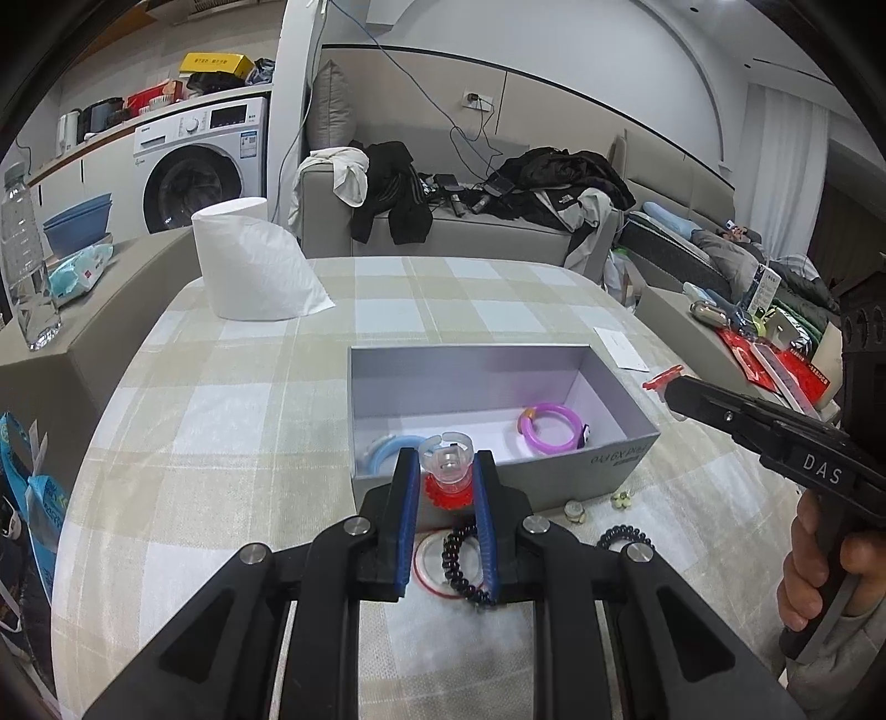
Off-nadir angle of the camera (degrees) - 54 deg
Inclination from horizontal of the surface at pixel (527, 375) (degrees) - 86 deg
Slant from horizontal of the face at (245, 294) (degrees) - 80 deg
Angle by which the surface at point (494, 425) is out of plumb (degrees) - 86 deg
